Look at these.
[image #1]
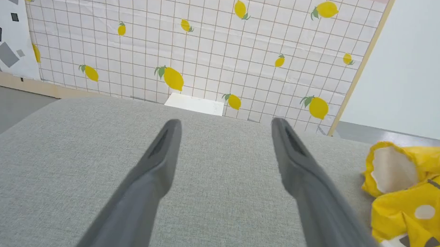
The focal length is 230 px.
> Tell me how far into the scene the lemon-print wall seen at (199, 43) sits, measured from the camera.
Approximately 838 millimeters.
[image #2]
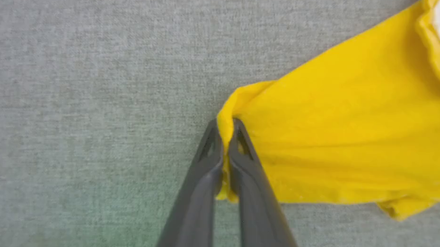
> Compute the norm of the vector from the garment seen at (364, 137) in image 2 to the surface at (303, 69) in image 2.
Approximately 43 millimeters.
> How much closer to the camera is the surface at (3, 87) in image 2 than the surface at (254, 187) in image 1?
177 millimeters.
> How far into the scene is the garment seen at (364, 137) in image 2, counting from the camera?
Approximately 110 millimeters.
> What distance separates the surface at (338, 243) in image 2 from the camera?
Approximately 105 millimeters.
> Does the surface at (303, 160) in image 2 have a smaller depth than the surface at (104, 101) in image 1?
Yes.
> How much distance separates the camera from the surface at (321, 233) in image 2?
Approximately 105 millimeters.
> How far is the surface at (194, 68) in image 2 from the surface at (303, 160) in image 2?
Approximately 65 millimeters.
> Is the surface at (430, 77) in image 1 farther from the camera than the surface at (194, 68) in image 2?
Yes.
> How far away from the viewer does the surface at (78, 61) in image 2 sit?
Approximately 107 millimeters.
